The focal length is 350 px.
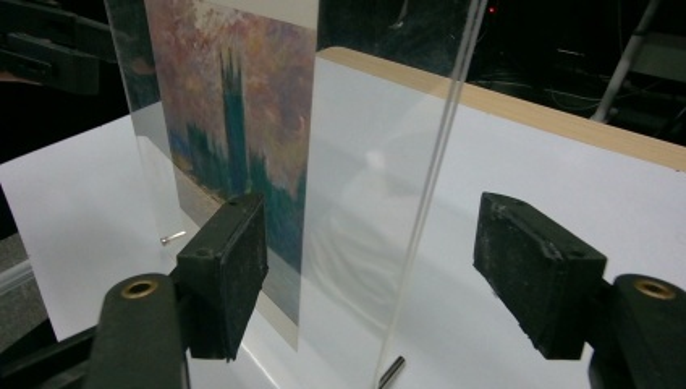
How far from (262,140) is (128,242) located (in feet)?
0.862

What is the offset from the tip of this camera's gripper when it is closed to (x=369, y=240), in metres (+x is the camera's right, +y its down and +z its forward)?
(0.001, 0.010, 0.012)

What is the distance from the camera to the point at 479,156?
398 mm

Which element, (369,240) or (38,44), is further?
(38,44)

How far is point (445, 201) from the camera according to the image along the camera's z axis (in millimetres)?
348

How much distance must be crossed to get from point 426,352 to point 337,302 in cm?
12.3

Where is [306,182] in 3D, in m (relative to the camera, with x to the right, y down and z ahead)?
(-0.014, -0.005, 0.139)

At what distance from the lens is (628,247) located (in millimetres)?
292

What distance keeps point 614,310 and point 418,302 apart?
0.216 meters

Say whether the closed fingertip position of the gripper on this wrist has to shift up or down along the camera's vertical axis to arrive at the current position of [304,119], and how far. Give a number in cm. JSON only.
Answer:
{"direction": "up", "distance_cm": 3.4}

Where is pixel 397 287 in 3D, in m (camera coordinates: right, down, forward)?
(0.019, 0.032, 0.122)

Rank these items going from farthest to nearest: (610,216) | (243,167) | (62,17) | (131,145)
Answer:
(131,145) → (610,216) → (62,17) → (243,167)

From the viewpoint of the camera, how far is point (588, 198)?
0.336 meters

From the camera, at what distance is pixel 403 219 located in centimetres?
11.0

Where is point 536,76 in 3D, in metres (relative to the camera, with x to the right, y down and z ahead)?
(0.903, -0.544, 1.627)

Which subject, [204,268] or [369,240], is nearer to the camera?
[204,268]

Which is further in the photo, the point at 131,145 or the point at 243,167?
the point at 131,145

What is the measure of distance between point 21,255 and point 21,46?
1448 mm

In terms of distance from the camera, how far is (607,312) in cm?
6.5

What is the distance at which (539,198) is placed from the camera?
1.121 feet

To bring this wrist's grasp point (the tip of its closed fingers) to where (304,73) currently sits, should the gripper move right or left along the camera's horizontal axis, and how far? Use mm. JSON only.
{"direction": "left", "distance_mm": 22}

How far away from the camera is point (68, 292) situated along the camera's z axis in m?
0.298

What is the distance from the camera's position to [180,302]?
6.7cm

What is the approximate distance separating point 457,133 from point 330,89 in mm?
353

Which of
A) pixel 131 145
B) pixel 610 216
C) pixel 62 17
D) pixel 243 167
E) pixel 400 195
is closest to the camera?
pixel 400 195

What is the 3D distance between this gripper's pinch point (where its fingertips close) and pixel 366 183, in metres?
0.011
